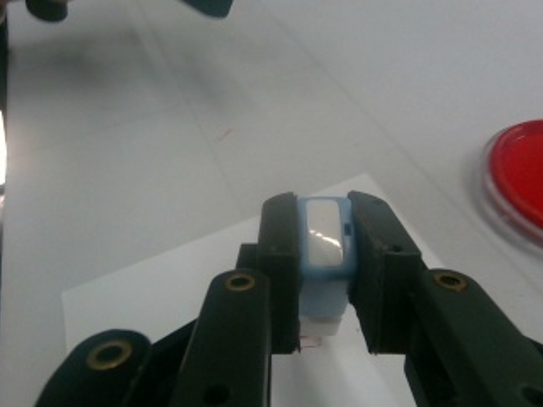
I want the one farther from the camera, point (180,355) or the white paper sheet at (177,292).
Looks like the white paper sheet at (177,292).
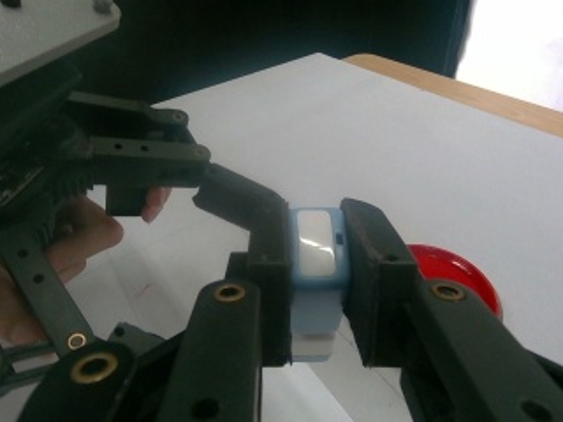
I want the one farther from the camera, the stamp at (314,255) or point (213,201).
Looks like point (213,201).
